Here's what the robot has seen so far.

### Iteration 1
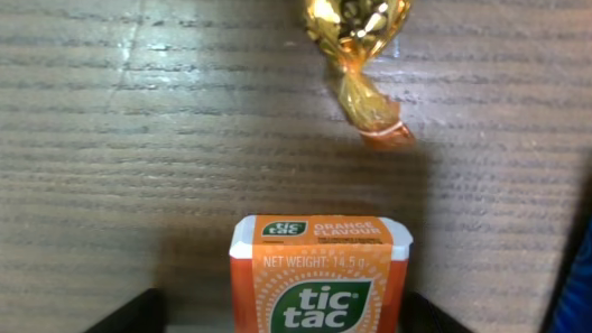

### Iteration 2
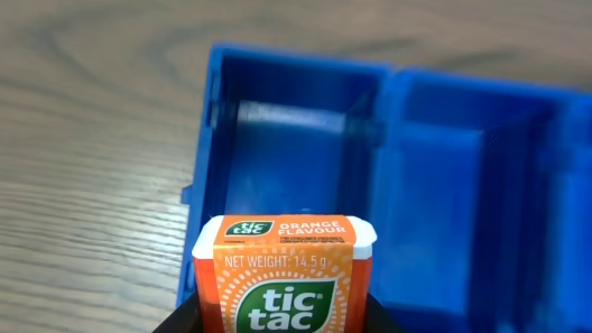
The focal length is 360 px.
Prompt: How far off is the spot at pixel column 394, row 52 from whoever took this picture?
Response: 0.289 m

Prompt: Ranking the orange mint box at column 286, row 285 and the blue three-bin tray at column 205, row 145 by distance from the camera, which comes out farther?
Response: the blue three-bin tray

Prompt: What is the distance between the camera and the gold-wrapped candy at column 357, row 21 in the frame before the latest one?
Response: 0.070 m

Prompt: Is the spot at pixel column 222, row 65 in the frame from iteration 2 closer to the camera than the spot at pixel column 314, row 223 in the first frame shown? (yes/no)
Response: no

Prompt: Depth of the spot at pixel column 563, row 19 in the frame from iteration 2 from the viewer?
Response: 0.308 m

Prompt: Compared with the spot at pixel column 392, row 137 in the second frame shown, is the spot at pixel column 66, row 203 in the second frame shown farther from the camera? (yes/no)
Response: yes

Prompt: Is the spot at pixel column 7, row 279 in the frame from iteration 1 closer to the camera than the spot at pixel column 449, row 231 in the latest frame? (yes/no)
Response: yes

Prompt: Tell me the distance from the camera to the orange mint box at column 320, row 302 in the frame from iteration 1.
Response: 0.075 m

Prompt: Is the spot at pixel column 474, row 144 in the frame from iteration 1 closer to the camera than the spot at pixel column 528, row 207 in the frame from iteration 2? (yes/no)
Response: yes

